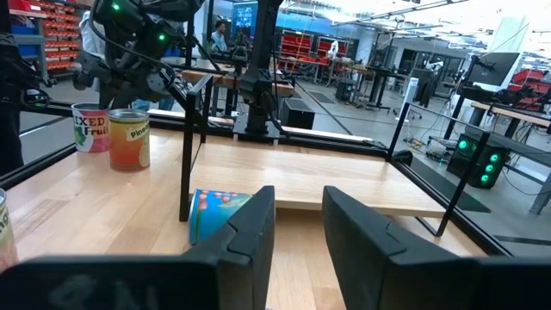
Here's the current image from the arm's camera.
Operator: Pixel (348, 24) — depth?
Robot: It's 403 centimetres away.
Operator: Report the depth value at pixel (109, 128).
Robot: Roughly 47 centimetres from the viewpoint.
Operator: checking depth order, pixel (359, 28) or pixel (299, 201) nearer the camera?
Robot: I'd say pixel (299, 201).
